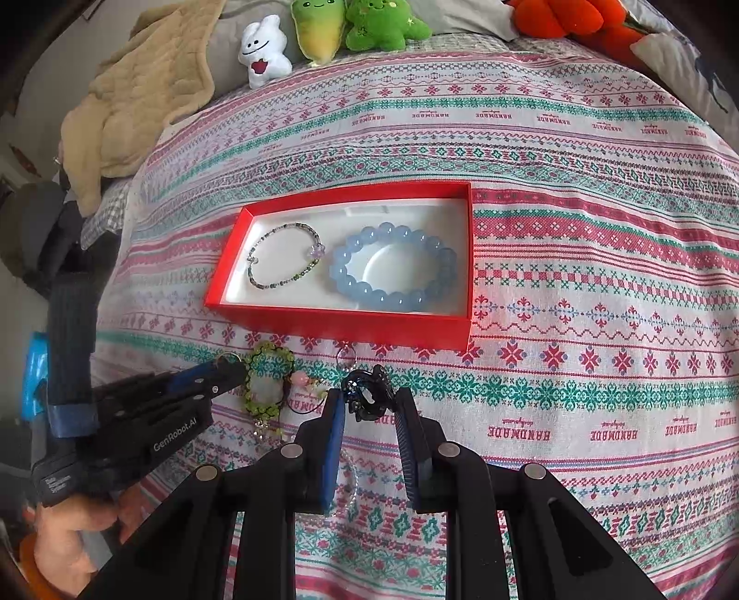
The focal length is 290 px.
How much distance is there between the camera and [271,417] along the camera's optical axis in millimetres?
197

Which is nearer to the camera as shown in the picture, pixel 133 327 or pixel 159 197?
pixel 133 327

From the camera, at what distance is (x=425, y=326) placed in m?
0.14

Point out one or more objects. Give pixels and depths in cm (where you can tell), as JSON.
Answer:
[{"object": "red box", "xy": [350, 325], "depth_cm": 16.4}, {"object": "beige blanket", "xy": [138, 93]}, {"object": "thin beaded bracelet", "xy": [283, 260]}, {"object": "pale blue bead bracelet", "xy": [393, 267]}, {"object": "green bead bracelet", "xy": [270, 378]}, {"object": "small silver ring", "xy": [347, 357]}]

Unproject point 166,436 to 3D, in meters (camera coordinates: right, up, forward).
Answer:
(-0.103, -0.056, 0.108)

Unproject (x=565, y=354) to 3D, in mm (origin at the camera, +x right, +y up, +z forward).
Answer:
(124, -19, 150)

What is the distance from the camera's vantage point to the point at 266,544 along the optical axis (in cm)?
4.3

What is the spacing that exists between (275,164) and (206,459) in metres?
0.31

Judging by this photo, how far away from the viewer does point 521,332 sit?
0.17 metres

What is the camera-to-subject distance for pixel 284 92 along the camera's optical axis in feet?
1.04

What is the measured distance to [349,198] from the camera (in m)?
0.19

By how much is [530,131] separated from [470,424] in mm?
291

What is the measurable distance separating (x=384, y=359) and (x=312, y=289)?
66 mm

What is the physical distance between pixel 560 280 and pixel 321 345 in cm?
17.9

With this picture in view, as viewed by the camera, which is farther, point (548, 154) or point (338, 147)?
point (338, 147)

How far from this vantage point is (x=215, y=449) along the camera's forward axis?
0.648 ft

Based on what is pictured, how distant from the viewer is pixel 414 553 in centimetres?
13.1

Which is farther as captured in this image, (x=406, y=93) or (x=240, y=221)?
(x=406, y=93)
